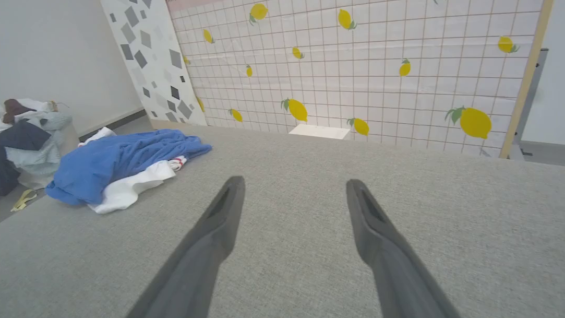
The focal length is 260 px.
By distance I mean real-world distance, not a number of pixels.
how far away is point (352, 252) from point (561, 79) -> 94.4 cm.
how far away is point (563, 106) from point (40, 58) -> 237.6 cm.
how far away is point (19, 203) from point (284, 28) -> 143.0 cm.
